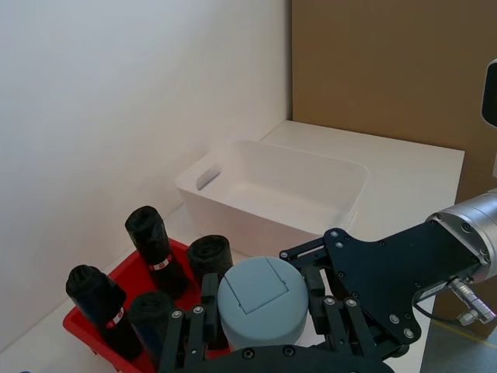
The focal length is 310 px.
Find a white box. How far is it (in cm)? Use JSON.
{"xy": [269, 197], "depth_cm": 65.5}
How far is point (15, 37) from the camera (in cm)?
35.7
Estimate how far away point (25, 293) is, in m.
0.434
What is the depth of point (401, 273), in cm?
19.8
